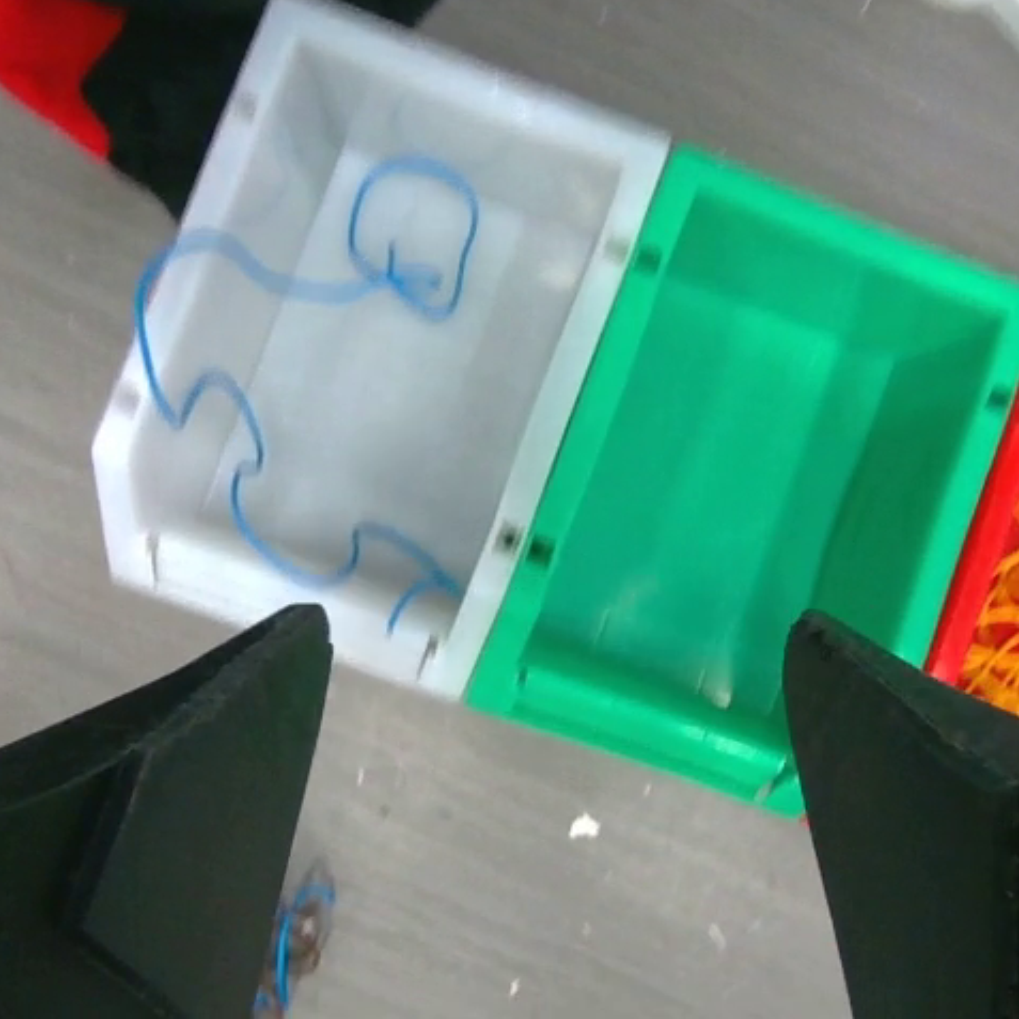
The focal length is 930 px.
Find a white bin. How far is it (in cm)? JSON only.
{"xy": [411, 409], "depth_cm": 33.4}
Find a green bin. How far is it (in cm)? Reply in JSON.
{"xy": [802, 379], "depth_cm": 34.5}
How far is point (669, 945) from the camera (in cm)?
33.9
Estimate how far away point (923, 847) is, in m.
0.091
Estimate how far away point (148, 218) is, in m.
0.329
